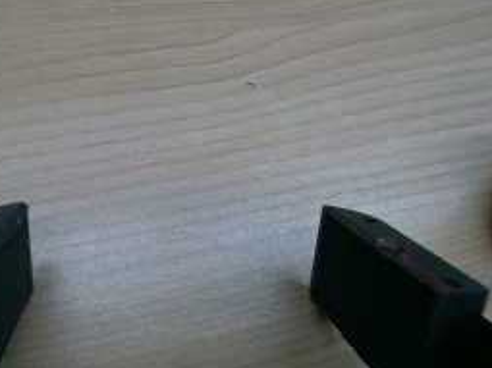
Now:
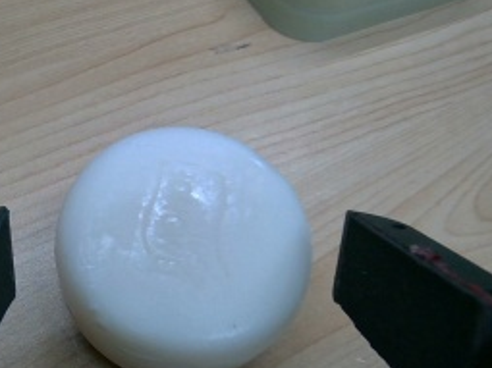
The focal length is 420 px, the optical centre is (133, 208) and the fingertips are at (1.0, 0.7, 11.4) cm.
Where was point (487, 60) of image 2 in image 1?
out of view
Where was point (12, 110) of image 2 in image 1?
[379, 50]
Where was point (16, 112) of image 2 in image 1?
[383, 52]
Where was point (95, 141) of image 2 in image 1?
[481, 95]
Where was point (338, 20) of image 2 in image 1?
out of view
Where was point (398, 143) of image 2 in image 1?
out of view
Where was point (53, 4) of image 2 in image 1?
out of view
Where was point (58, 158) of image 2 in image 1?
[443, 106]
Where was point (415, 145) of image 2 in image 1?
out of view
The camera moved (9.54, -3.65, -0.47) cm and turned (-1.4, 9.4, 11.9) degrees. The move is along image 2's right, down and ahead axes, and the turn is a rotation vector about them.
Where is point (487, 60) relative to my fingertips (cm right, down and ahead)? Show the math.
Match in image 1: out of view, so can't triangulate
Depth ≈ 19.0 cm
Right of the camera ≈ 16.2 cm
Down from the camera ≈ -6.8 cm
From the fingertips = (right, down, depth) - fingertips = (16.2, -6.8, 19.0) - (1.0, 0.7, 11.4) = (15.2, -7.5, 7.6) cm
Is that point where the fingertips would close? no
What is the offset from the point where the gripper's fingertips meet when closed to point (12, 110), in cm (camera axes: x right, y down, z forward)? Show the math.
Match in image 1: (379, 50)
Lens distortion: small
Corrected for the turn = (379, 50) rotated by (1.4, -9.4, -11.9) degrees = (261, 12)
Shift in x = 261 - 12 = 249 px
Pixels from centre = 261 - 133 = 128 px
Depth = (focal length * move right - pixels from centre * move ahead) / shift = (420 * 9.54 - 128 * (-0.47)) / 249 = (4006.8 - (-60.16)) / 249 = 4066.96 / 249 = 16.3 cm
Right of the camera = (x - centre x) * depth / focal length = (12 - 133) * 16.3 / 420 = -4.7 cm
Down from the camera = (y - centre y) * depth / focal length = (110 - 208) * 16.3 / 420 = -3.8 cm
From the fingertips = (right, down, depth) - fingertips = (-4.7, -3.8, 16.3) - (1.0, 0.7, 11.4) = (-5.7, -4.5, 4.9) cm
Is that point where the fingertips would close? no
